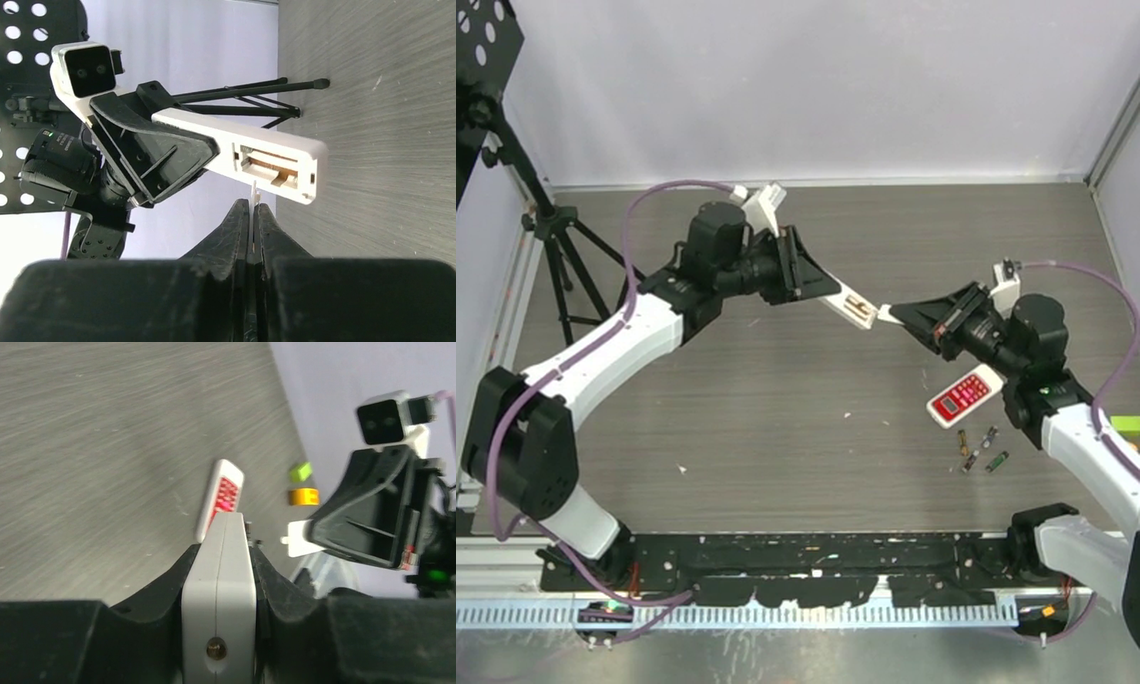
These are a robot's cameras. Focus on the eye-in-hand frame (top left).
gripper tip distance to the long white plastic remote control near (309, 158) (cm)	5
